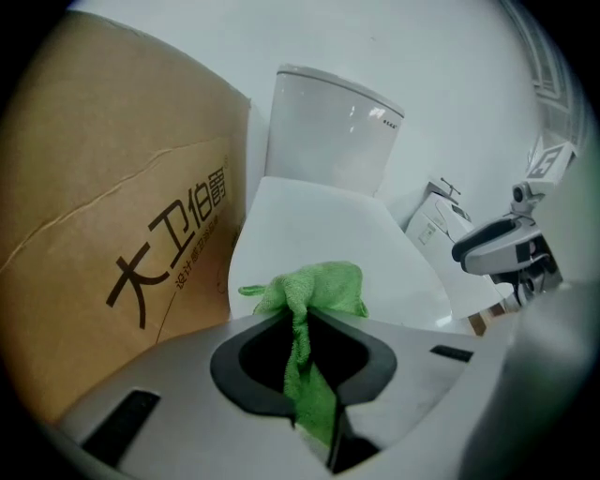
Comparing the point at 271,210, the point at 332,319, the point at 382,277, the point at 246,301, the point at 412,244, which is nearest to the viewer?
the point at 332,319

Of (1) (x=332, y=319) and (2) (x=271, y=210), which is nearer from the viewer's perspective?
(1) (x=332, y=319)

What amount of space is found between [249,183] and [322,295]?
0.590 m

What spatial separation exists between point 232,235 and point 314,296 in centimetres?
41.6

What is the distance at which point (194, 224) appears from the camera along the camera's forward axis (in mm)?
220

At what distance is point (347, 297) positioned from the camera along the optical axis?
4.91 inches

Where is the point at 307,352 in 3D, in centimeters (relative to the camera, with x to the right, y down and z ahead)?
(0.7, 9.4, 9.9)

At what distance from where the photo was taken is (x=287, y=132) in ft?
1.013

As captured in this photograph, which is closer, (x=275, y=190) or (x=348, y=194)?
(x=275, y=190)

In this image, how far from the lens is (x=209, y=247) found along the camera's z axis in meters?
0.288

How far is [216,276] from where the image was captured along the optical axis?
1.053 ft

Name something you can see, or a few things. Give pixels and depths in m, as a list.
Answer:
- tank (331, 123): 0.297 m
- green cloth (317, 289): 0.115 m

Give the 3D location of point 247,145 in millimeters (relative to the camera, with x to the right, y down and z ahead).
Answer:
(-198, -359, 464)

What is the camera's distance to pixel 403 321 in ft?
0.504

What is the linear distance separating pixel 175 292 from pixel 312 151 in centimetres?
42.5

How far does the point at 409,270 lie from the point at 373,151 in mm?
339

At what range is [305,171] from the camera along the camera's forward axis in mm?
377

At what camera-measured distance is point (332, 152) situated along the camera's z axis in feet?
1.139
